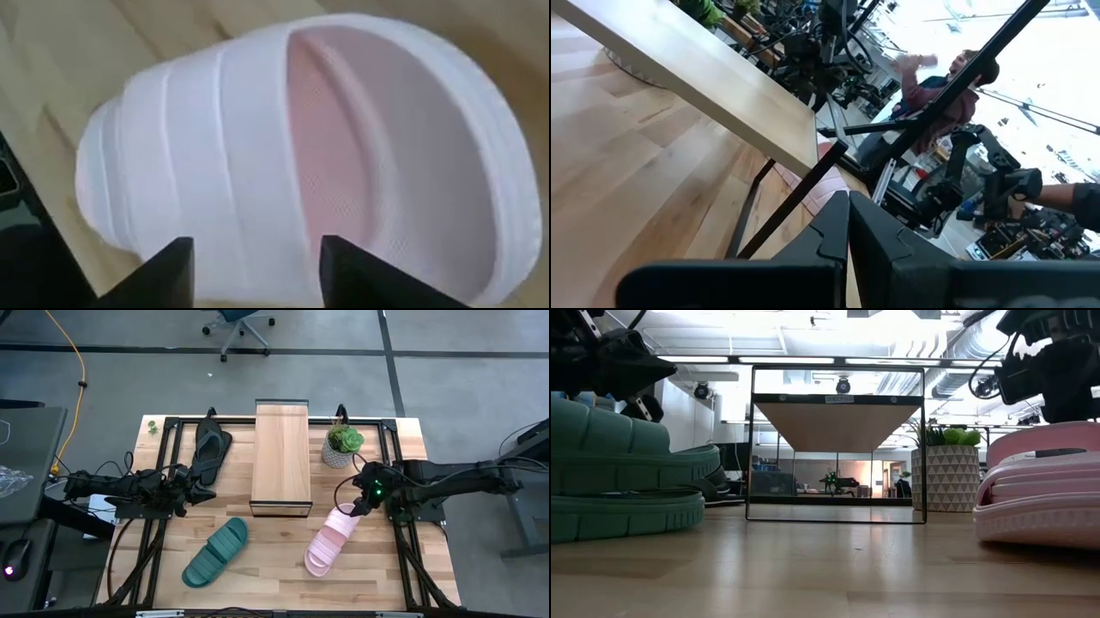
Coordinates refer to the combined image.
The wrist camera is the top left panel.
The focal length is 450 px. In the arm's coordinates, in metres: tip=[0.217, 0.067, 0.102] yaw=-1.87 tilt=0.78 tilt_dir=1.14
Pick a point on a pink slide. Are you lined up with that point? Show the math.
Pink slide: at (324, 149)
Where the gripper would land if lowered straight down: (373, 201)
Offset right in the image ≈ -0.018 m
Offset up in the image ≈ 0.015 m
Image right, in the arm's axes = (cos(yaw), sin(yaw)) = (cos(-1.87), sin(-1.87)) = (-0.295, -0.956)
Image up, in the arm's axes = (-sin(yaw), cos(yaw)) = (0.956, -0.295)
Move = offset right × image right + offset up × image up = -0.018 × (-0.295, -0.956) + 0.015 × (0.956, -0.295) = (0.020, 0.013) m
Target = tip + move = (0.217, 0.067) + (0.020, 0.013) = (0.237, 0.080) m
Distance to move = √(0.020² + 0.013²) = 0.024 m
Lined up (within 0.02 m)? 0.024 ≥ 0.02, so no
